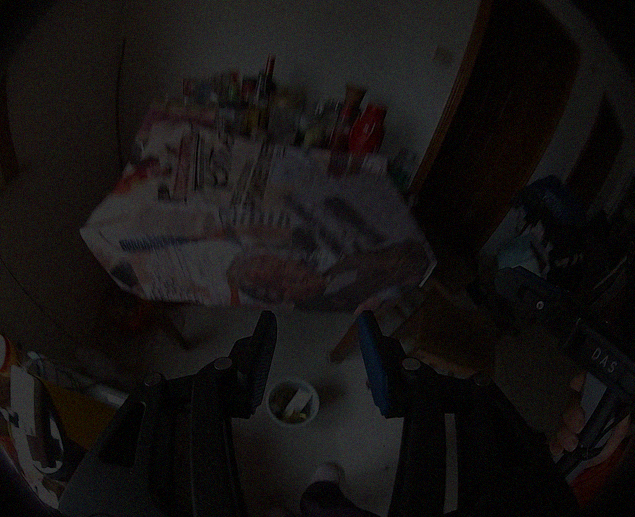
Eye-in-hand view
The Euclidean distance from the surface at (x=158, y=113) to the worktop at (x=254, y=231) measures 597mm.
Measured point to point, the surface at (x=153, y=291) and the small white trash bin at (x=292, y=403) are 592mm apart.
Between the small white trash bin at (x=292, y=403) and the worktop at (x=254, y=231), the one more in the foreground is the worktop.
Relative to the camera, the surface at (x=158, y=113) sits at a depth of 567mm.
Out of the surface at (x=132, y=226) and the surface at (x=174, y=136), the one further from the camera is the surface at (x=174, y=136).
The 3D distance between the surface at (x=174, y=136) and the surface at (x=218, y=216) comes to 355mm.
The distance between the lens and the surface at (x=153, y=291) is 484mm.
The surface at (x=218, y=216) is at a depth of 444mm.
